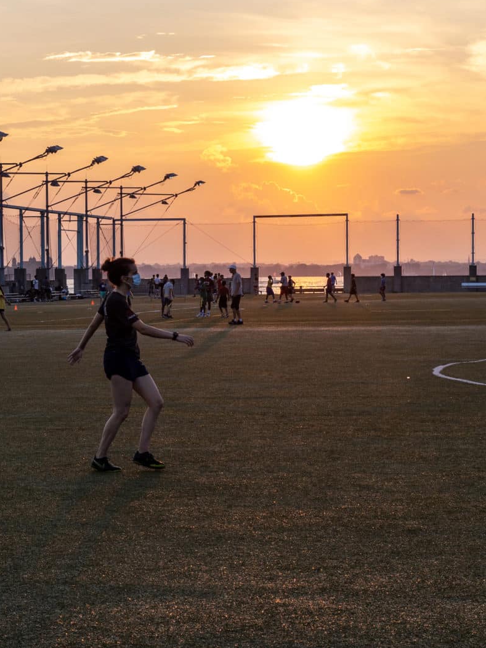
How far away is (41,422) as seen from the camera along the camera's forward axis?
15.9 meters

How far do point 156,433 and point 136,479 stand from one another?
3.24m

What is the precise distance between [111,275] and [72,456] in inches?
71.7

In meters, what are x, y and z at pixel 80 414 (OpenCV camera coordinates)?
(-1.95, 1.09, 16.83)

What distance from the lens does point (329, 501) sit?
10.6m

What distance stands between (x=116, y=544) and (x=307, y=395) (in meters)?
10.1

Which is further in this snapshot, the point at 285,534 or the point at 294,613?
the point at 285,534

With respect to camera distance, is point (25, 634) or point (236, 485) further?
point (236, 485)

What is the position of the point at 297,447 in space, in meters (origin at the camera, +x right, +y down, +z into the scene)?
(0.52, 1.18, 13.63)

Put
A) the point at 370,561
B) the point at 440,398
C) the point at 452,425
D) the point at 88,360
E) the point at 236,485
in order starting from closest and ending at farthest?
the point at 370,561
the point at 236,485
the point at 452,425
the point at 440,398
the point at 88,360

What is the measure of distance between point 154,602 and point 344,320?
130ft

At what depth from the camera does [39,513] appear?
1008 centimetres

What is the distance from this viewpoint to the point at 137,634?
6.89 m

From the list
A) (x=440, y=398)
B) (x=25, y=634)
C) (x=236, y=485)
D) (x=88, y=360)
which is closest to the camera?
(x=25, y=634)

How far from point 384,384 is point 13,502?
10714 millimetres

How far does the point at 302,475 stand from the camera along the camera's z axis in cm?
1188

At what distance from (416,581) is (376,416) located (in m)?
8.24

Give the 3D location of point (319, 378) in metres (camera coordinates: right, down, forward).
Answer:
(1.17, 0.84, 21.80)

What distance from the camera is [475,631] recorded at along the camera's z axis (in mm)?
7014

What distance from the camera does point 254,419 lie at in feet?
53.2

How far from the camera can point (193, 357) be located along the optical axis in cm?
2781

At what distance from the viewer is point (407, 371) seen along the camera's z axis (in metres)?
23.0

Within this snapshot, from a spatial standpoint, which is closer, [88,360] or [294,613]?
[294,613]
